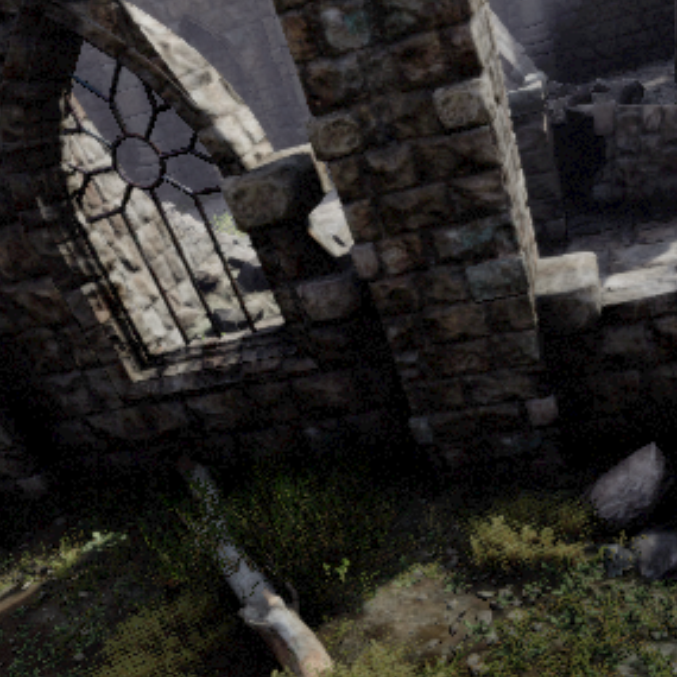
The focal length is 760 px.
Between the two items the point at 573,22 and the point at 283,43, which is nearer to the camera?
the point at 283,43

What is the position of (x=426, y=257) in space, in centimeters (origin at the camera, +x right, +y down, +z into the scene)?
(75, -63, 632)

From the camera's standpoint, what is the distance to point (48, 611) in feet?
22.5

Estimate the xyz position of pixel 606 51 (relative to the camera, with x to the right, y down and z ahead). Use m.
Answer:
(8.04, -8.36, 22.93)

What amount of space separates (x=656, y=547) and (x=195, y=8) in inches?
738

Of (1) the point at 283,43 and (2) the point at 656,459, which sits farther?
(1) the point at 283,43

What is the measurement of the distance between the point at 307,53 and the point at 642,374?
3764mm

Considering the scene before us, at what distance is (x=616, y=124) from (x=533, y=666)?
28.2ft

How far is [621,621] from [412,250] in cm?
332

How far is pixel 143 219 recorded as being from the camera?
38.5 feet

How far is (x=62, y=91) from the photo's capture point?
7206mm

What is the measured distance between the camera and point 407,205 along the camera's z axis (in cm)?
618

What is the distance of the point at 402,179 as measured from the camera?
6105 millimetres

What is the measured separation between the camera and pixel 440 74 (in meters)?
5.72

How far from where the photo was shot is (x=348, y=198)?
629cm

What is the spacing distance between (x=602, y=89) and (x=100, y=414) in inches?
560

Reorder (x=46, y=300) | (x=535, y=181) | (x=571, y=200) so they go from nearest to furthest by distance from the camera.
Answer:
(x=46, y=300)
(x=535, y=181)
(x=571, y=200)

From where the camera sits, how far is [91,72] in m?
22.1

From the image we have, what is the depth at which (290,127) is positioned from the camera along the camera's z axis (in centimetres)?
2128

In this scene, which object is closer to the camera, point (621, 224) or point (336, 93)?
point (336, 93)

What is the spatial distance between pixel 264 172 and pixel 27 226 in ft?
7.47

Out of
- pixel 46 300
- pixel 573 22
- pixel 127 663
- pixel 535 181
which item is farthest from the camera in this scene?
pixel 573 22

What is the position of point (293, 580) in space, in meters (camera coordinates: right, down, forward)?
(-0.35, 1.96, 6.05)
